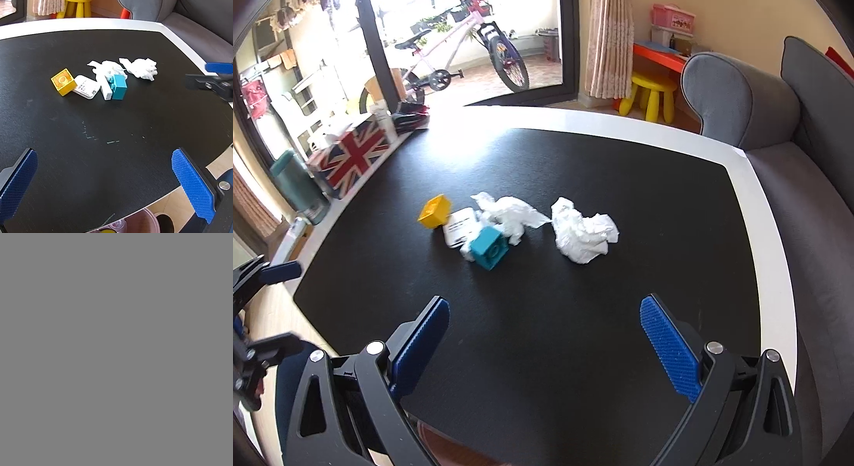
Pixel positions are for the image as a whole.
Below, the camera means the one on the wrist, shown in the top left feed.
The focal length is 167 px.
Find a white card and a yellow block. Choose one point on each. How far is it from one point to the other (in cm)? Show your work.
White card: at (86, 91), depth ≈ 28.0 cm
Yellow block: at (63, 81), depth ≈ 26.0 cm
Offset across the image ≈ 3.9 cm
Depth offset = 28.0 - 26.0 = 2.0 cm
Total distance = √(offset across the image² + depth offset²) = √(3.9² + 2.0²) = 4.4 cm
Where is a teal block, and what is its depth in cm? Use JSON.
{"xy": [118, 86], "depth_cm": 26.9}
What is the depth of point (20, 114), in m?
0.234
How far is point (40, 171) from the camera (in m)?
0.189
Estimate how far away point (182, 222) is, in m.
0.538
